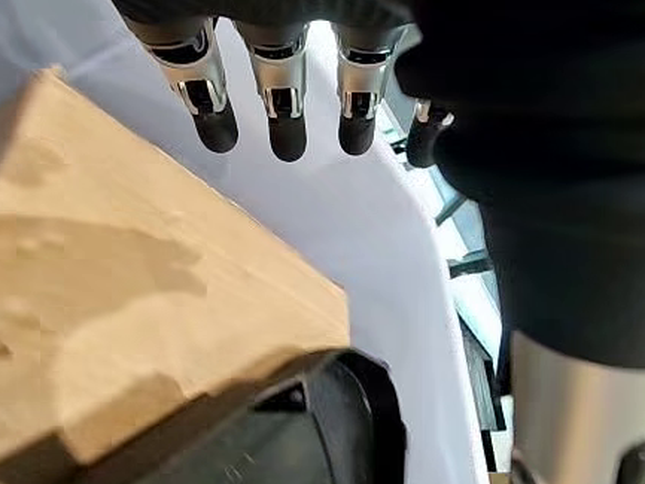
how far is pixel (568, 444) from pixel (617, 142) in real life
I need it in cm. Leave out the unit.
5
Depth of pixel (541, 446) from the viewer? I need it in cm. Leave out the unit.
8
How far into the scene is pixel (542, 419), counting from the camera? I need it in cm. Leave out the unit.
8
